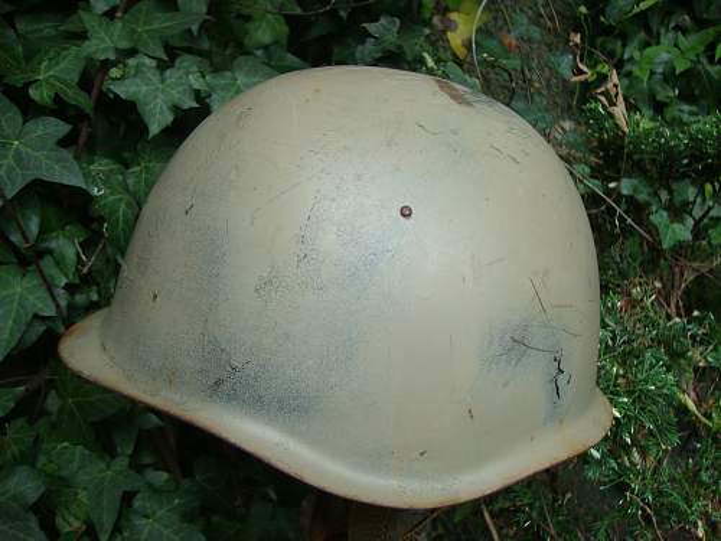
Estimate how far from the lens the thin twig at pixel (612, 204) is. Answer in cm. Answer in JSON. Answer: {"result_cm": 90.4}
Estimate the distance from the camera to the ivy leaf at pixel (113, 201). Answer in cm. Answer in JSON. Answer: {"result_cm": 77.3}
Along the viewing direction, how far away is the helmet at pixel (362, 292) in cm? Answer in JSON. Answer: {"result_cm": 60.2}
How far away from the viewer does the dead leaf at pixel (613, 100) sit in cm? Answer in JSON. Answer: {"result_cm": 96.8}
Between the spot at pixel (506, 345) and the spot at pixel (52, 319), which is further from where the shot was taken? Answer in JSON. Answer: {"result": "spot at pixel (52, 319)"}
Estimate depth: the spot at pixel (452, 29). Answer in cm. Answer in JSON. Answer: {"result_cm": 92.8}
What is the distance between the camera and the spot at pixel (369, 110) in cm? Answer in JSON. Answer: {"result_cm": 62.9}
